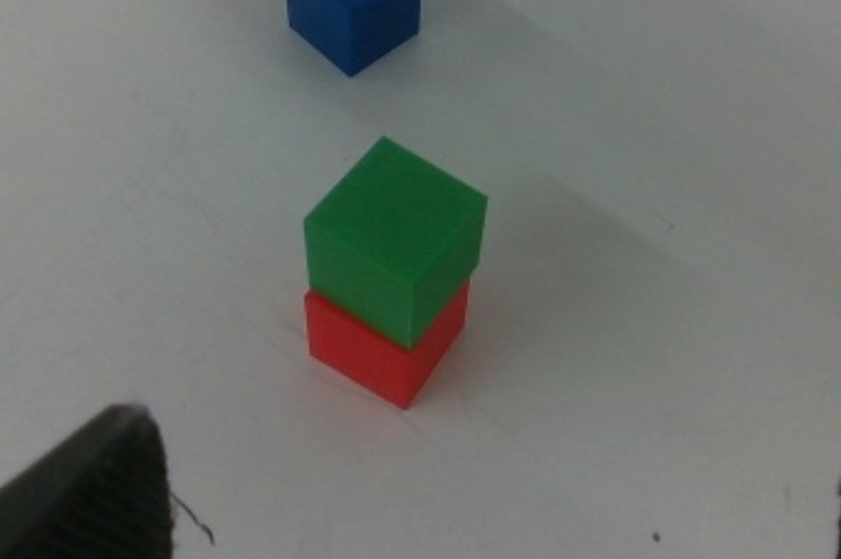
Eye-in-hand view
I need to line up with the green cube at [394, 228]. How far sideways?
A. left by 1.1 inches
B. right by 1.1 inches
A
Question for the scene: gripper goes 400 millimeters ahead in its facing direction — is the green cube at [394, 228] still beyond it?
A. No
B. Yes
A
